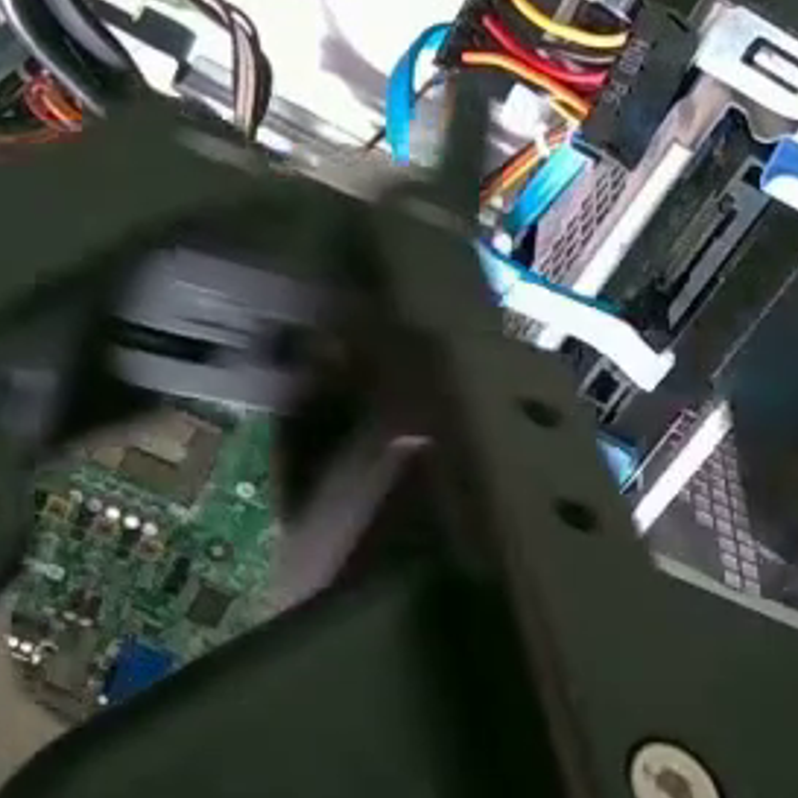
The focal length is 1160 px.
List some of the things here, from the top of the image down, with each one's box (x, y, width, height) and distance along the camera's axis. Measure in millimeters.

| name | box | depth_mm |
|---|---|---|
| blue flat cable | [503, 146, 85, 94] | 294 |
| blue flat cable | [479, 246, 196, 146] | 214 |
| green circuit board | [9, 409, 266, 310] | 445 |

